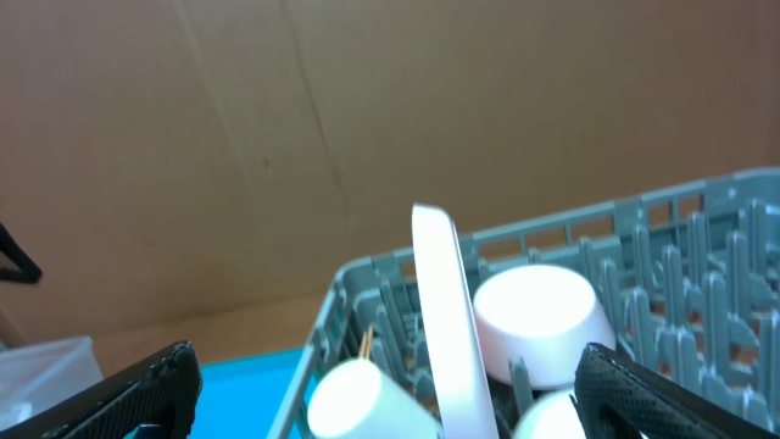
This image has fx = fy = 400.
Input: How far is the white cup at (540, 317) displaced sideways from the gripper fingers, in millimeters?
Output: Right 115 millimeters
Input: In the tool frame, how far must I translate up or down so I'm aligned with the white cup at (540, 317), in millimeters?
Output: Down 121 millimeters
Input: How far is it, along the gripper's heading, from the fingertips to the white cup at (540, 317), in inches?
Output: 6.6 inches
